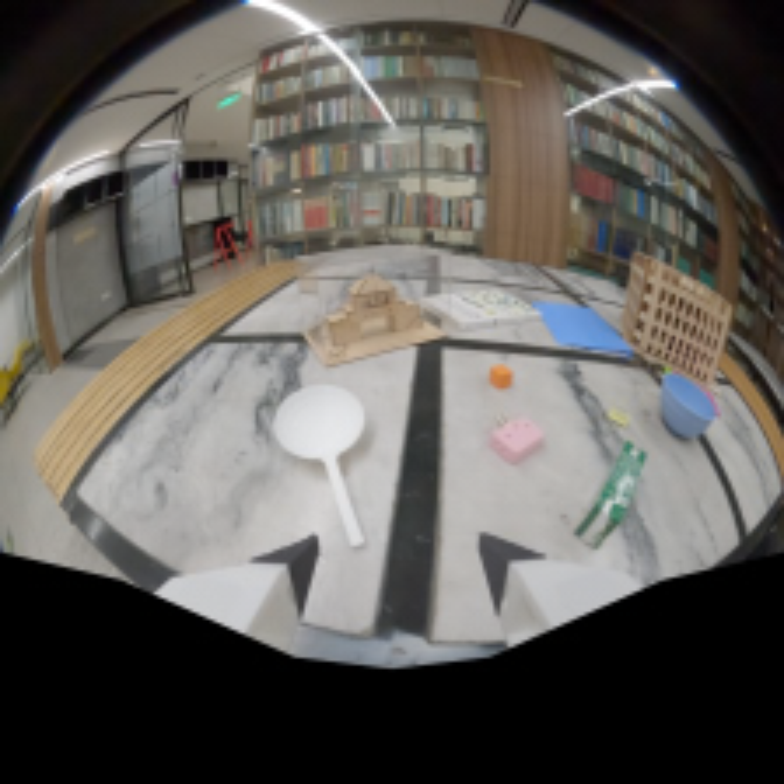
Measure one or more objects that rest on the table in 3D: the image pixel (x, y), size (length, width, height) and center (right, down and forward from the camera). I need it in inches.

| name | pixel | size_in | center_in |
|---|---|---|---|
| green package | [596, 526] | [5.0, 1.6, 2.1] | [10.0, 4.6, 10.3] |
| pink block | [516, 439] | [2.6, 1.9, 0.9] | [6.4, 2.5, 14.6] |

